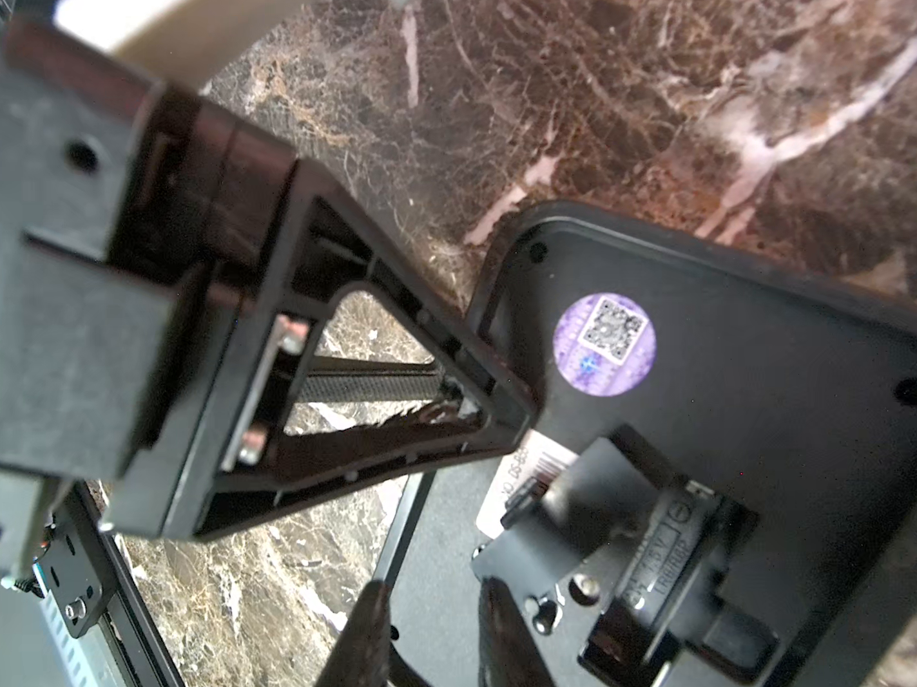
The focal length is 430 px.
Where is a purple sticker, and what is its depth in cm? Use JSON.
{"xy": [604, 344], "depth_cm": 10.5}
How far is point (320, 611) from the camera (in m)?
0.207
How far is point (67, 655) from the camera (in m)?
0.334
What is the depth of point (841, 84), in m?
0.108
